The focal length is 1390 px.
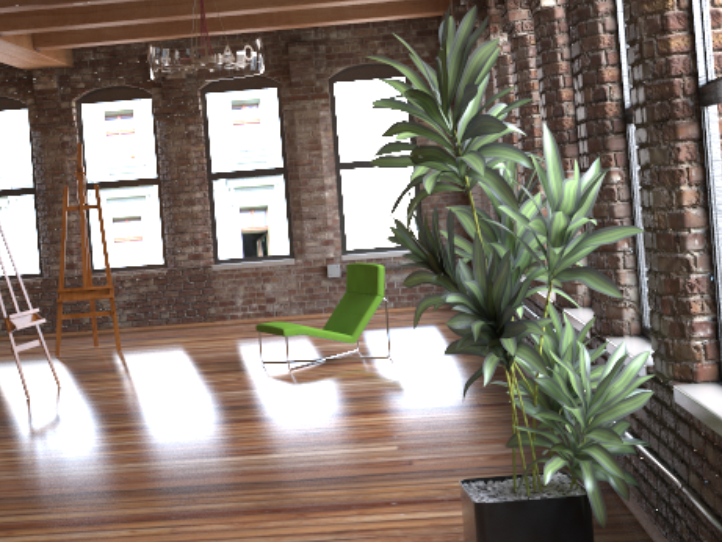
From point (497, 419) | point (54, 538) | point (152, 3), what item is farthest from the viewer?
point (152, 3)

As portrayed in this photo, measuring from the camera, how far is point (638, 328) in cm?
646

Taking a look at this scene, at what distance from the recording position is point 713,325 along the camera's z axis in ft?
16.4

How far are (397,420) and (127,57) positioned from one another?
8257mm

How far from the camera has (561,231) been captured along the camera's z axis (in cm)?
483

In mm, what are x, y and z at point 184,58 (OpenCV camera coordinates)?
(-1180, -1415, 9144)

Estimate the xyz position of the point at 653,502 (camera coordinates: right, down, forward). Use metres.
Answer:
(1.15, 0.91, 5.64)

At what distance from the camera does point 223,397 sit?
10.2m

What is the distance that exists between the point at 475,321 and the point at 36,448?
14.7 ft

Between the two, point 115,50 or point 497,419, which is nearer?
point 497,419

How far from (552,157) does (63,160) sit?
11710 mm

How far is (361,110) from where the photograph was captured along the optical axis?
1591 centimetres

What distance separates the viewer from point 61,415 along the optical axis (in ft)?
32.4

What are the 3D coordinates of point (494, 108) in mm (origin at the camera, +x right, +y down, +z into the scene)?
(494, -604, 5171)

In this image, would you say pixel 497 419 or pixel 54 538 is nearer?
pixel 54 538

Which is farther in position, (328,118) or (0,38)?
(328,118)

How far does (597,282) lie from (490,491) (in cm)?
103

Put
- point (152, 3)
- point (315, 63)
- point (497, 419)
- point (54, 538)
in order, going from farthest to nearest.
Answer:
point (315, 63) > point (152, 3) > point (497, 419) > point (54, 538)

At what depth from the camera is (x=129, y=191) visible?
1598 cm

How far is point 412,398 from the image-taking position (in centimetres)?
954

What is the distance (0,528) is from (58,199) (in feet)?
31.8

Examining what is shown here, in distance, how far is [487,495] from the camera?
527cm

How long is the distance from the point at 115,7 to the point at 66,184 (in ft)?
12.8
